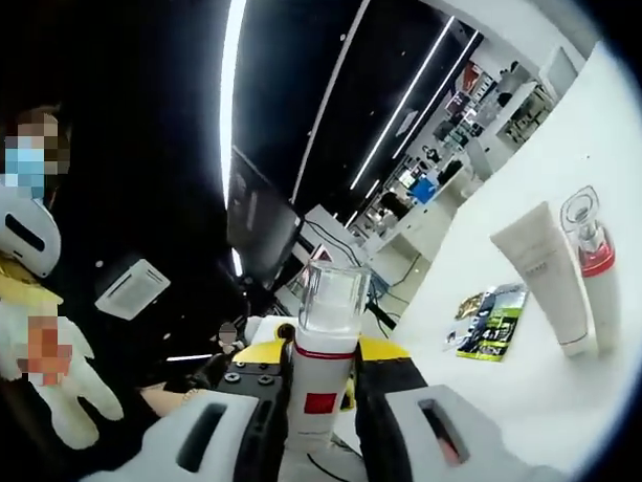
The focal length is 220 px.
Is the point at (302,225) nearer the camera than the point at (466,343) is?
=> no
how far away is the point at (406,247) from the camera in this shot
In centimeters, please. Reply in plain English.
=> Around 377 centimetres.
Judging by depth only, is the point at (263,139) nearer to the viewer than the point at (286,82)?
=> no
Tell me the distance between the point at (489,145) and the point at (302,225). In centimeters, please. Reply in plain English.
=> ~216 centimetres
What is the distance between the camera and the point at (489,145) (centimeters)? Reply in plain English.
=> Around 157 centimetres.
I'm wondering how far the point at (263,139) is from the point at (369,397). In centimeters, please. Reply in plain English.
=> I get 299 centimetres.
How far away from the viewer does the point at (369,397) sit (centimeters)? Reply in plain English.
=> The depth is 6 centimetres.
